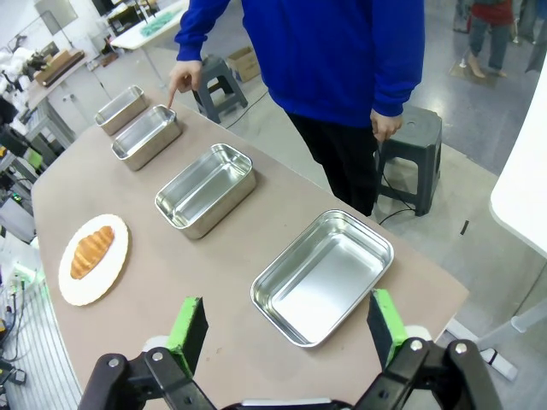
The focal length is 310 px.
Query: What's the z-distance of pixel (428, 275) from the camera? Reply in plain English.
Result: Estimated at 40.9 centimetres.
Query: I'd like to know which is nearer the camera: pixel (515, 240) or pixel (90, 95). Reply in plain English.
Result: Closer: pixel (515, 240)
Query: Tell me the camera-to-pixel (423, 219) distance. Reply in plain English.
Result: Close to 137.0 centimetres.
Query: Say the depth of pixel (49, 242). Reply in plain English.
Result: About 68.9 centimetres from the camera.
